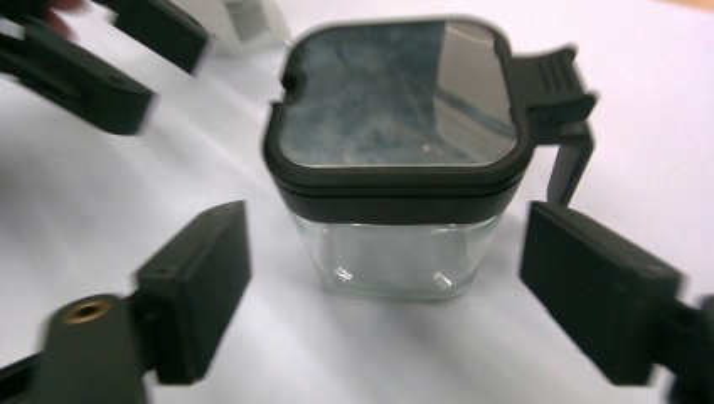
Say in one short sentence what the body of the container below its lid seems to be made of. It seems to be made of clear glass or plastic.
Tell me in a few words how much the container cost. Can't tell from the photo.
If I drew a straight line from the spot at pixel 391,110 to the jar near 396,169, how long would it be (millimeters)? approx. 24 millimeters
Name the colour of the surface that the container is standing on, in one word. White
